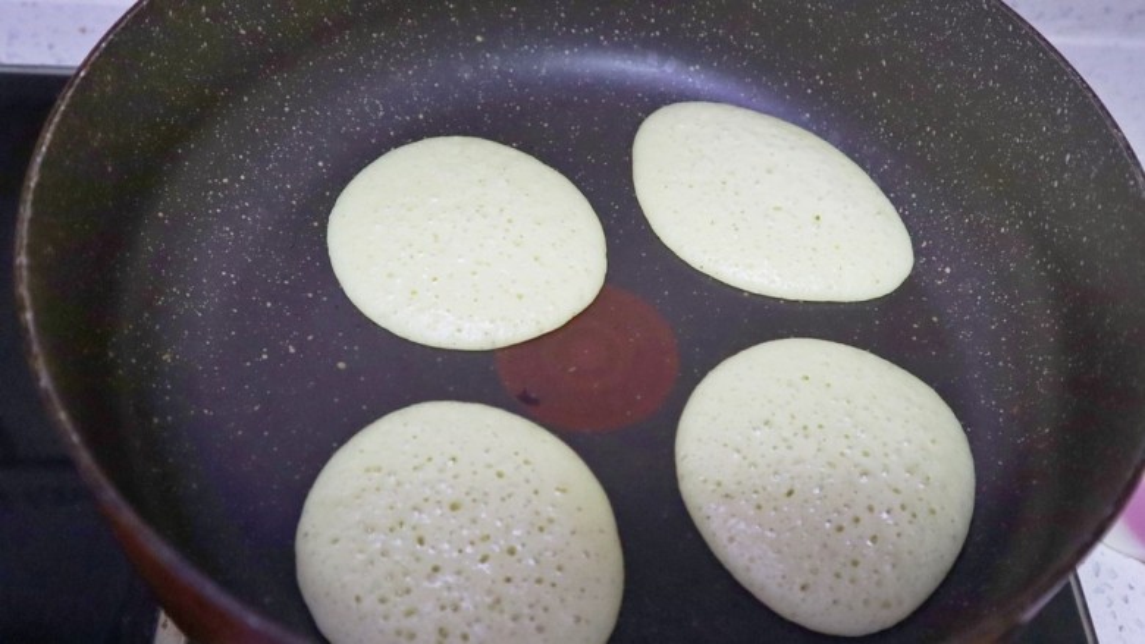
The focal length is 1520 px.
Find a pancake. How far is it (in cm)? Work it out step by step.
Position in the image: (825, 483)
Opposite edges: (708, 374), (937, 586)
Size in the image = sqrt((937 - 708)^2 + (586 - 374)^2) = 312 px
True size: about 8.5 cm
Depth = focal length * true size / size in the image = 1520 * 8.5 / 312 = 41.4 cm
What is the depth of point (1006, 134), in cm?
46.7
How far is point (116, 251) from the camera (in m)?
0.427
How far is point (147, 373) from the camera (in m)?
0.419
